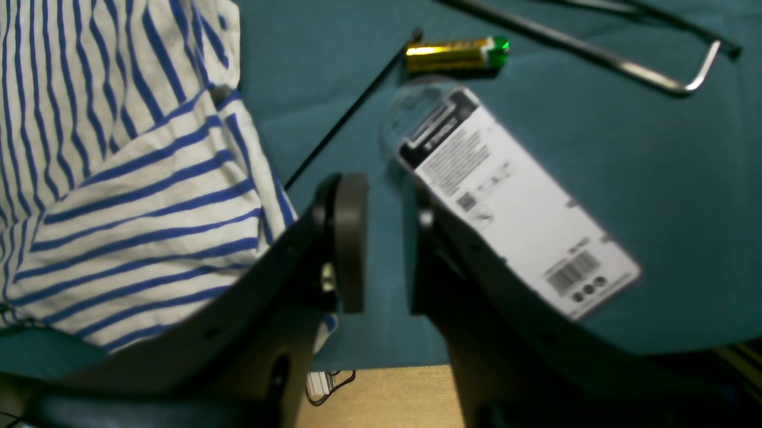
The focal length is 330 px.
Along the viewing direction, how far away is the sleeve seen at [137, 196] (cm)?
20.4 cm

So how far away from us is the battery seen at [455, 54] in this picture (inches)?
6.4 in

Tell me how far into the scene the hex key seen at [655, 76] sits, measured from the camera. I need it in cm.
15.6 cm

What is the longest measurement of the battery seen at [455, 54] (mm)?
49 mm

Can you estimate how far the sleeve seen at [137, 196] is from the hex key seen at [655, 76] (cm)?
29.5 cm

